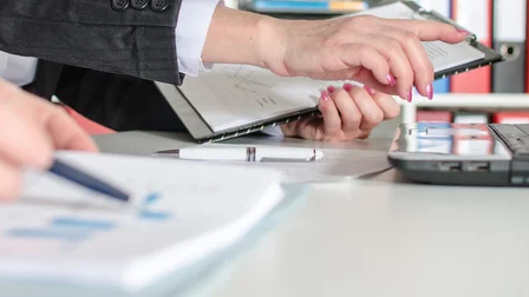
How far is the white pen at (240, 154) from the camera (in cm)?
70.7
